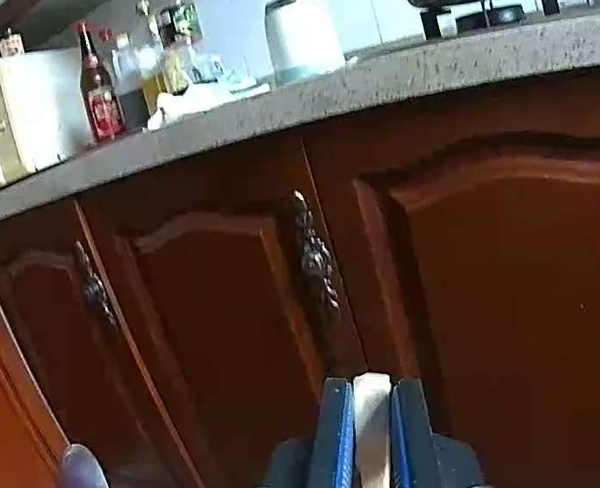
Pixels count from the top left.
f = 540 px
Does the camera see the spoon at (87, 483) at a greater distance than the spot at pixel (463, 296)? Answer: No.
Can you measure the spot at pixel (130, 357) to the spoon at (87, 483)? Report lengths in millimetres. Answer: 746 mm or so.
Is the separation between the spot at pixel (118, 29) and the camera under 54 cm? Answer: No.
